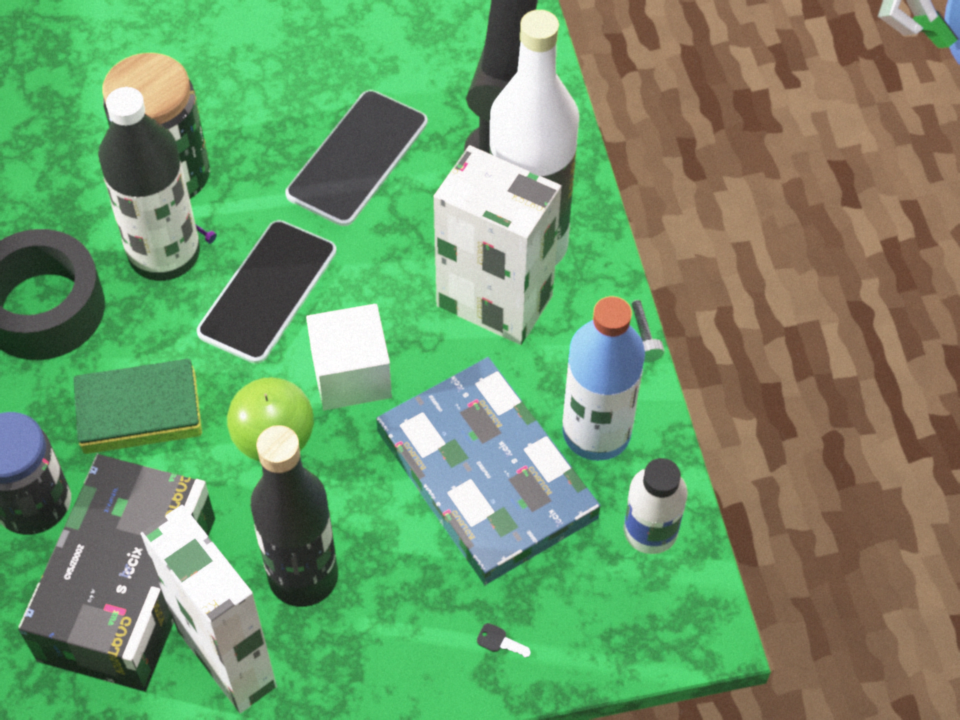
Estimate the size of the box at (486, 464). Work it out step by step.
Physical size ≈ 18.0 cm
Endpoints: (432, 387), (545, 549)
Size in pixels = sqrt((545 - 432)^2 + (549 - 387)^2) = 198 px
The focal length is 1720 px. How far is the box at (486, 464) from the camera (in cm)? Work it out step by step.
Depth = focal length * physical size / size in pixels = 1720 * 18.0 / 198 = 156.4 cm
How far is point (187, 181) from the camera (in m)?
1.635
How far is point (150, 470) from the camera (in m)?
1.431
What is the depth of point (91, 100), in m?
1.728
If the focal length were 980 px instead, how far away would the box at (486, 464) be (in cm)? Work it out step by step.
Depth = focal length * physical size / size in pixels = 980 * 18.0 / 198 = 89.1 cm
